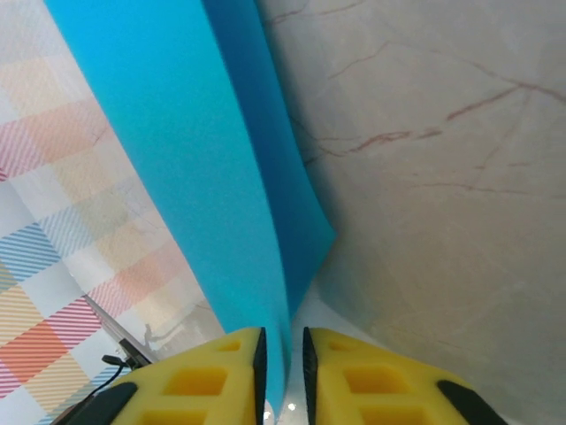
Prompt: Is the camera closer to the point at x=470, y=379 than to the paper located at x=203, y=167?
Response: Yes.

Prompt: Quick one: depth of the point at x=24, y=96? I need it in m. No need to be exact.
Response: 0.22

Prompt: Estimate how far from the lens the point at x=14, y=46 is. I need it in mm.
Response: 183

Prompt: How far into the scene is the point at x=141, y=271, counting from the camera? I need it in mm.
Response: 241

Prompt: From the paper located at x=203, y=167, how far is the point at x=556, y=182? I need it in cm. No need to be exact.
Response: 8

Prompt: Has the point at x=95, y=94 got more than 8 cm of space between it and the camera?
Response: Yes.

